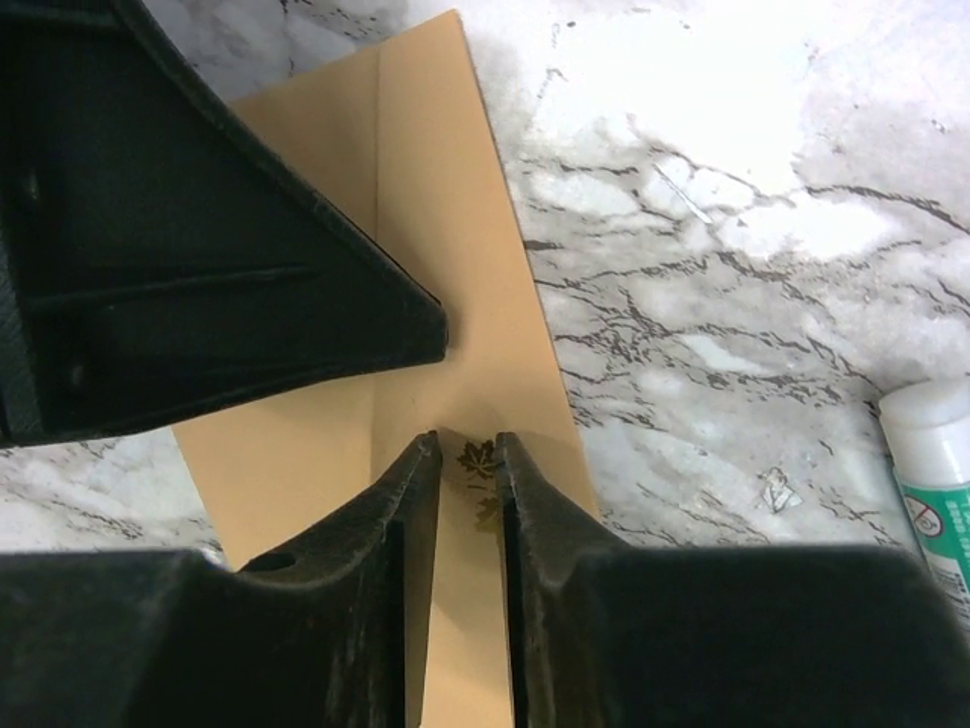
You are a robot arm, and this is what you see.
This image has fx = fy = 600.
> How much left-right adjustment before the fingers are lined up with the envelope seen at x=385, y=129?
1.8 centimeters to the left
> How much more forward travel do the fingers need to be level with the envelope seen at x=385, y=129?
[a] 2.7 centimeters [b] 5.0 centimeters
[b] 5.0 centimeters
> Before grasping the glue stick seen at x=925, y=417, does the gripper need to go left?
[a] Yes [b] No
[b] No
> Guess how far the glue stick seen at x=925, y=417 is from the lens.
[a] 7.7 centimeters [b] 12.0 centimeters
[b] 12.0 centimeters
